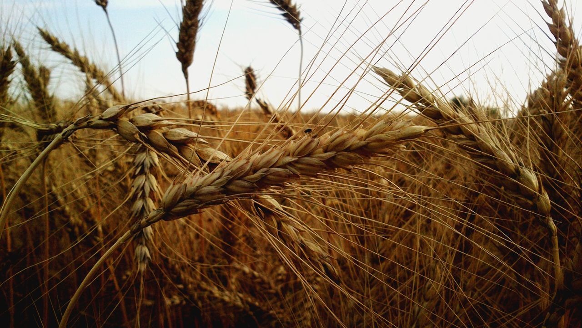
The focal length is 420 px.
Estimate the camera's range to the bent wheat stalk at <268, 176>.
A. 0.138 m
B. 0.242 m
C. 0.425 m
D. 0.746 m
A
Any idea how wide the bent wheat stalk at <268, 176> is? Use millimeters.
12 mm
